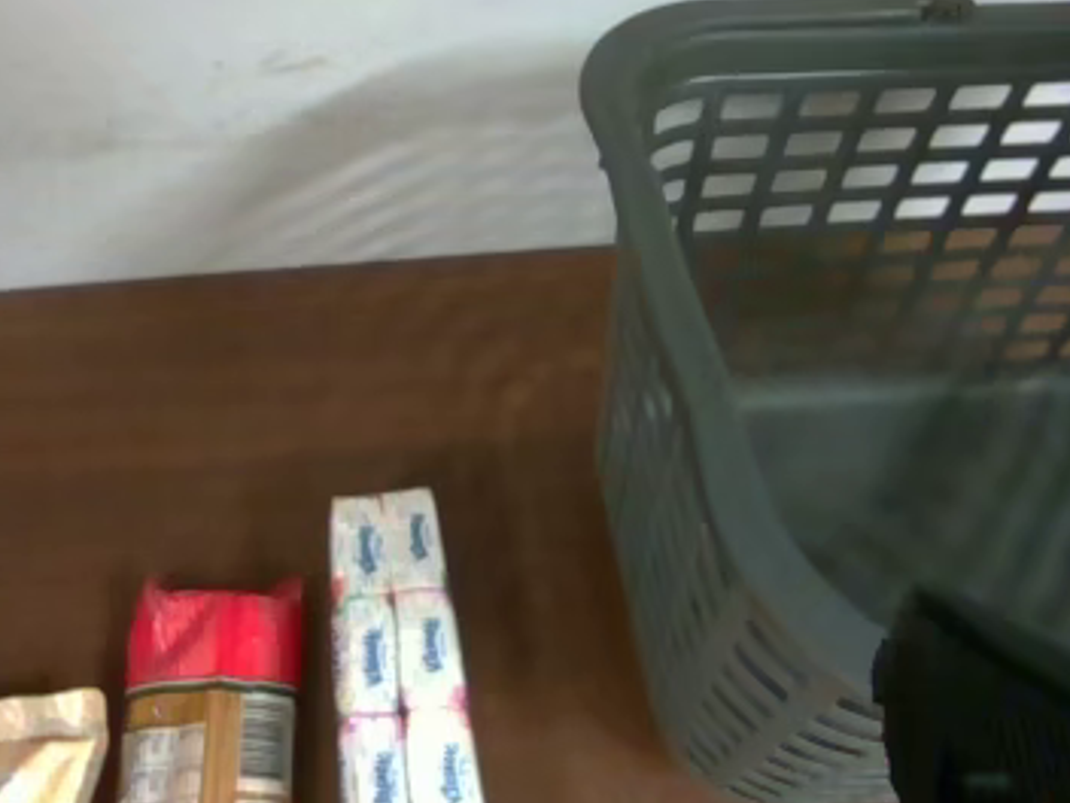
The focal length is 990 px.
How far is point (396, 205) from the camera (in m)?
0.662
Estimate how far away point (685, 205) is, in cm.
48.0
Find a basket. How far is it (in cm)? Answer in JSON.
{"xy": [989, 378], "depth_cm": 59.8}
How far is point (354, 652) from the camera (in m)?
0.448
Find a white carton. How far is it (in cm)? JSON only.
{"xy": [430, 628], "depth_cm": 45.4}
